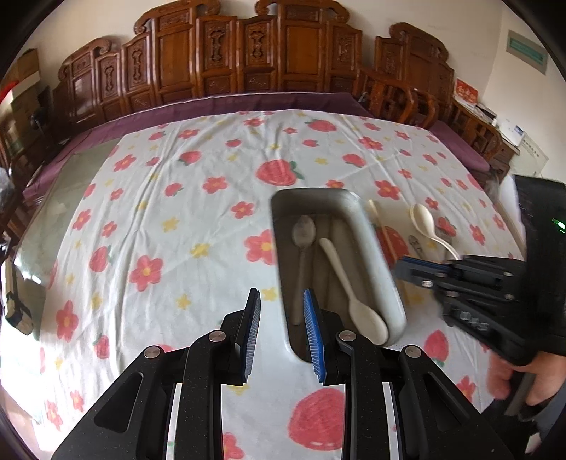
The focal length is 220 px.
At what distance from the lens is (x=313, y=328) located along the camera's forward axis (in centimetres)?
9.0

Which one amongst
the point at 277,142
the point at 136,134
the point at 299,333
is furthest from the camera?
the point at 136,134

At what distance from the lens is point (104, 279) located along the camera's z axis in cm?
24.1

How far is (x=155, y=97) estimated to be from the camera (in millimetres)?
890

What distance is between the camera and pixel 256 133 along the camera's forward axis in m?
0.466

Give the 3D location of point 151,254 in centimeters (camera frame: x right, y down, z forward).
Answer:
(-18.8, 1.9, 27.2)

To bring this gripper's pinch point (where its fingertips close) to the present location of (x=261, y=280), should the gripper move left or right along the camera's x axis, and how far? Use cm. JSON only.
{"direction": "left", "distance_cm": 2.5}

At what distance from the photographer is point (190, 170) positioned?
38.0 centimetres

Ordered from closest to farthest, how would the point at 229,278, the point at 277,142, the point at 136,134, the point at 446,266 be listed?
the point at 446,266, the point at 229,278, the point at 277,142, the point at 136,134

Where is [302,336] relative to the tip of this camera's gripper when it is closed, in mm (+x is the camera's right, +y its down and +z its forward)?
(22, 71, 94)

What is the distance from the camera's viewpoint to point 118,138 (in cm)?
48.8

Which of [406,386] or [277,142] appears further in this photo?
[277,142]

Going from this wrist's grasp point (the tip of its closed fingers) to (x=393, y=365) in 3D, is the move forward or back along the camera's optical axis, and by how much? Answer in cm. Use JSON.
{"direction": "back", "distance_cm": 6.5}

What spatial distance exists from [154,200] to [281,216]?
9.01 inches

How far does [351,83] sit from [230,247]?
49.61 inches

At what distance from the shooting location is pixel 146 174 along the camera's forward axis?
0.374 m

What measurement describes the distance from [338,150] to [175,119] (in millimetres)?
753

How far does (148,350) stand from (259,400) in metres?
0.171

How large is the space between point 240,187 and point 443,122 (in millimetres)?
1591

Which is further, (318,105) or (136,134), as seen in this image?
(318,105)

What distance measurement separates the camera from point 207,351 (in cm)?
6.9

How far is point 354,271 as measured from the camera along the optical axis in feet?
0.903

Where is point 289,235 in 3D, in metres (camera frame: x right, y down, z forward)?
(0.009, -0.007, 0.300)

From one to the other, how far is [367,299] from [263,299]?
13.0 cm

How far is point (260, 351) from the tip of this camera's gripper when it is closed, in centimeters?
12.1

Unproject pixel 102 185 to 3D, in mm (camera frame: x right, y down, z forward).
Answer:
(-409, -125, 358)

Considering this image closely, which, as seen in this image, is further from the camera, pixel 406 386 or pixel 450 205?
pixel 450 205
